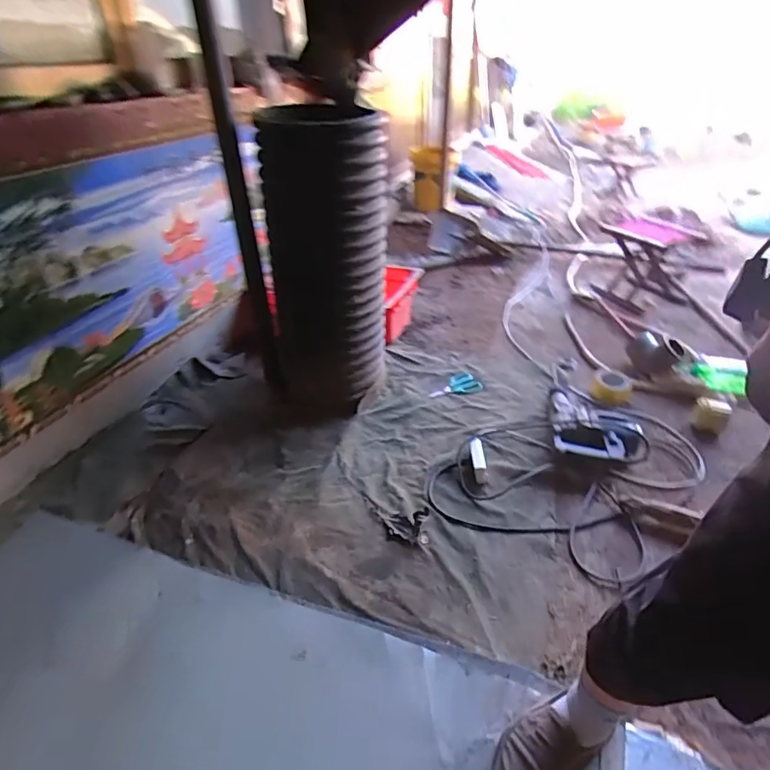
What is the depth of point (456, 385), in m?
1.72
